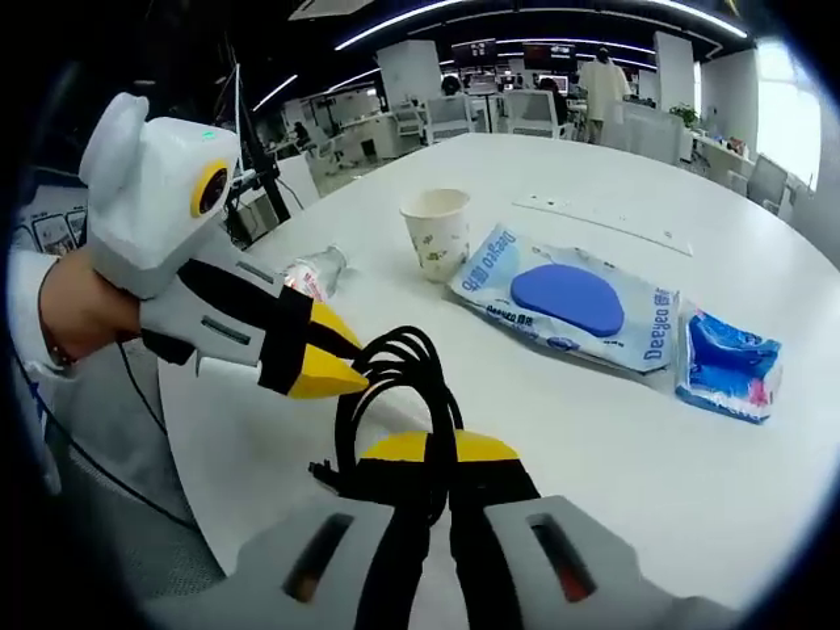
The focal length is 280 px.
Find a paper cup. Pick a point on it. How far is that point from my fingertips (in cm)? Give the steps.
Where the fingertips would meet: at (457, 419), depth ≈ 12.8 cm
Paper cup: at (436, 219), depth ≈ 23.2 cm
Forward = object depth - fingertip depth = 23.2 - 12.8 = 10.4 cm
Right of the fingertips ≈ -1.0 cm
Down from the fingertips ≈ -13.0 cm
Distance = √(forward² + right² + down²) = √(10.4² + (-1.0)² + (-13.0)²) = 16.7 cm
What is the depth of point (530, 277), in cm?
25.6
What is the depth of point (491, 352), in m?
0.219
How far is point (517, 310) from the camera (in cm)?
23.1
